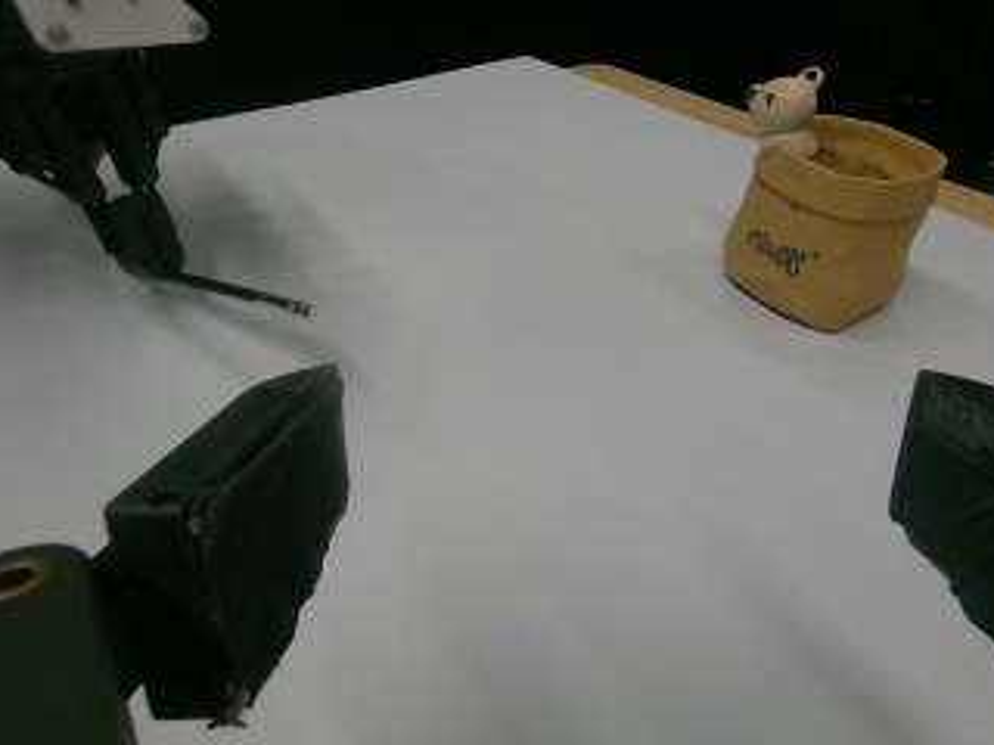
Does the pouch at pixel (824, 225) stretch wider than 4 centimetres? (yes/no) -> Yes
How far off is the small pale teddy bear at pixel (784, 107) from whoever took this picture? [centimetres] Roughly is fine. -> 29 centimetres
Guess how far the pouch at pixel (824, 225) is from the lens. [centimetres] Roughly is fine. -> 29 centimetres
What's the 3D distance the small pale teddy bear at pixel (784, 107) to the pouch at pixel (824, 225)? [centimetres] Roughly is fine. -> 5 centimetres
